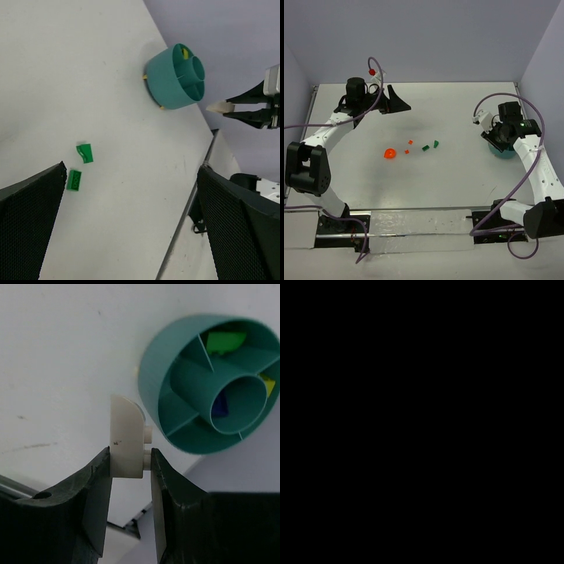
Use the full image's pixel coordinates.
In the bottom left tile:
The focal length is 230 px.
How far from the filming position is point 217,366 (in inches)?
8.89

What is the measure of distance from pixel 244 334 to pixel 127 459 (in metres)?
0.205

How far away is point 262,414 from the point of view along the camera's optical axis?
0.888 feet

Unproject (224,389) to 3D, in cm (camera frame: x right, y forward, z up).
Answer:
(9.8, 26.4, 3.9)

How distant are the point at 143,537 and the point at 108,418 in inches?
11.01

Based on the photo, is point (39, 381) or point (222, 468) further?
point (222, 468)

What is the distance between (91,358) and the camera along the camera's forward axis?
0.272 metres

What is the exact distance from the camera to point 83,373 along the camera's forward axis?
0.909ft

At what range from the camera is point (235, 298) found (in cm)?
28.5

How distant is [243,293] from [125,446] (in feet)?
0.892

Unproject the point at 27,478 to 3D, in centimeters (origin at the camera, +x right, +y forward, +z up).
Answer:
(-16.2, 32.7, -7.8)

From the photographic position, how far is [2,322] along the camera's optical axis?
0.229m

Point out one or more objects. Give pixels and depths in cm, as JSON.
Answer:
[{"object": "round teal-blue bowl", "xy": [213, 392], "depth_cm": 20.4}, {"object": "white lego brick", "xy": [127, 436], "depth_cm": 13.0}]

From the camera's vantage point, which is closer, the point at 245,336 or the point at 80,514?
the point at 80,514

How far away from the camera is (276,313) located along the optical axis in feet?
1.020

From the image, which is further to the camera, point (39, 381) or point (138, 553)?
point (138, 553)

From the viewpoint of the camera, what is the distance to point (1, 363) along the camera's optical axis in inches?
9.73

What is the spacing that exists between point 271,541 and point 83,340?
267 millimetres
